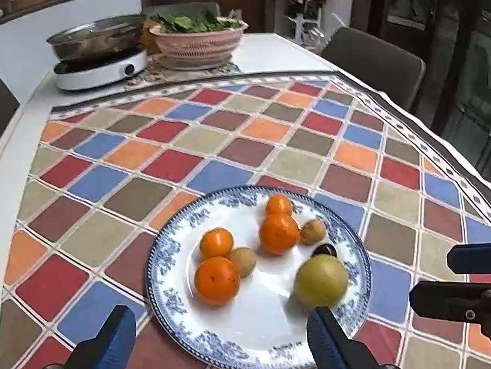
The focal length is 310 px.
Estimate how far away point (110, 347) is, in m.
0.092
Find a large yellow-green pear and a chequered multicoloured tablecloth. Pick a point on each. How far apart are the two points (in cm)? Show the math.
Large yellow-green pear: pixel (321, 280), depth ≈ 24.3 cm
Chequered multicoloured tablecloth: pixel (174, 160), depth ≈ 43.0 cm
Offset in the image plane ≈ 20.3 cm
Depth offset = 43.0 - 24.3 = 18.7 cm
Total distance = √(offset in the image plane² + depth offset²) = √(20.3² + 18.7²) = 27.6 cm
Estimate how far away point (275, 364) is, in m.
0.225
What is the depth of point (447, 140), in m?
1.234
